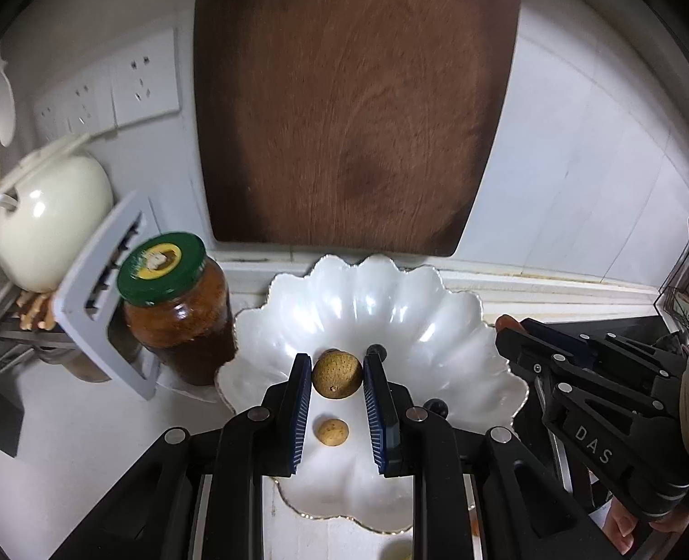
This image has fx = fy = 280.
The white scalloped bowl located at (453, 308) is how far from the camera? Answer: Roughly 310 mm from the viewpoint.
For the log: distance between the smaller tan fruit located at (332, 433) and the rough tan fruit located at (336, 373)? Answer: Approximately 141 mm.
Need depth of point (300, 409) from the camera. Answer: It's about 80 mm away.
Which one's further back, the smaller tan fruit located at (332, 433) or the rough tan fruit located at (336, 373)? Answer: The smaller tan fruit lies farther out.
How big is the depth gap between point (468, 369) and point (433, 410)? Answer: Point (468, 369) is farther by 42 mm.
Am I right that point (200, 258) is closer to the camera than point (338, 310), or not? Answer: yep
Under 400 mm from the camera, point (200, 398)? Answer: yep
